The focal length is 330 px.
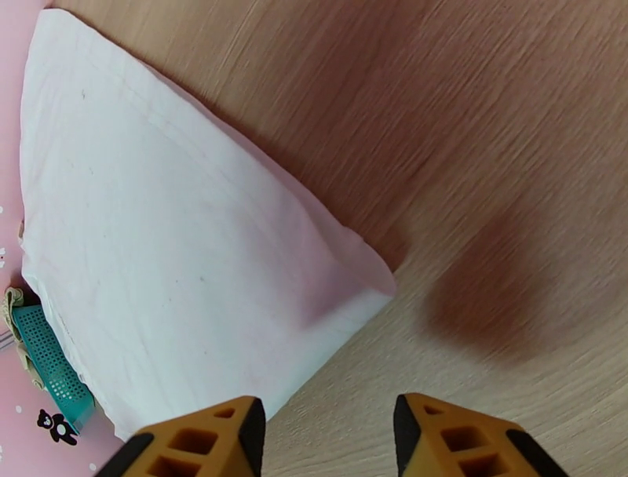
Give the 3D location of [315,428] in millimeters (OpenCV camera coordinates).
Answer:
(-6, 92, 150)

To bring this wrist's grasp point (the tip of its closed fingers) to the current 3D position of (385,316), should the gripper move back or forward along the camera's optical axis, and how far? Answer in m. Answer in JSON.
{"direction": "forward", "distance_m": 0.019}

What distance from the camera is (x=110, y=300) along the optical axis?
0.231 meters

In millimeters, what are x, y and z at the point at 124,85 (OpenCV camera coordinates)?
(-112, -90, 138)

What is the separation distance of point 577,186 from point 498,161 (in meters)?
0.025

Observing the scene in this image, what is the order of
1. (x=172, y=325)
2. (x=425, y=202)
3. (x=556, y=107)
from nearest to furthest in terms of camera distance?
(x=556, y=107)
(x=425, y=202)
(x=172, y=325)

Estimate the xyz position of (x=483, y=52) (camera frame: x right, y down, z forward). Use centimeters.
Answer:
(4.1, -5.1, 6.8)

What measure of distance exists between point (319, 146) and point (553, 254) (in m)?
0.078

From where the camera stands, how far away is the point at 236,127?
0.369 ft

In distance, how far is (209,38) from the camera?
0.105 metres

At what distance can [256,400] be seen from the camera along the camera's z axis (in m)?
0.084

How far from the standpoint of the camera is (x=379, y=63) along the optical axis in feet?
0.271

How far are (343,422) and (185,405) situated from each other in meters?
0.154

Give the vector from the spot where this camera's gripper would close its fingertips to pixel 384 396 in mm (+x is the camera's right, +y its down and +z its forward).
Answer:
(21, 11, 31)

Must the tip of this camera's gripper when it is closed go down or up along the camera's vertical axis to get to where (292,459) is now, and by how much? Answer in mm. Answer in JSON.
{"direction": "down", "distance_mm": 84}

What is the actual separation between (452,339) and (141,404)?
357 millimetres

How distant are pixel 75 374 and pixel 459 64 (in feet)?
2.808

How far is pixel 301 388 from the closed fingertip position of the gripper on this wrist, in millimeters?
57

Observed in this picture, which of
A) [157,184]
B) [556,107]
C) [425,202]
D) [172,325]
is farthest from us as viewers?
[172,325]

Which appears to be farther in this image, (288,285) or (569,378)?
(288,285)

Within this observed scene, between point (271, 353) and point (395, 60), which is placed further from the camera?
point (271, 353)

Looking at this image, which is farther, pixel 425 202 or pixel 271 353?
pixel 271 353

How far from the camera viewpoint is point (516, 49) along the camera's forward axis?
0.206 feet

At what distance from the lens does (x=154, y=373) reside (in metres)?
0.231

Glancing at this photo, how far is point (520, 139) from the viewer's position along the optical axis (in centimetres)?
7.2

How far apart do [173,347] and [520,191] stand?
0.208 metres

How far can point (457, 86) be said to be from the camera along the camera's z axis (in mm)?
75
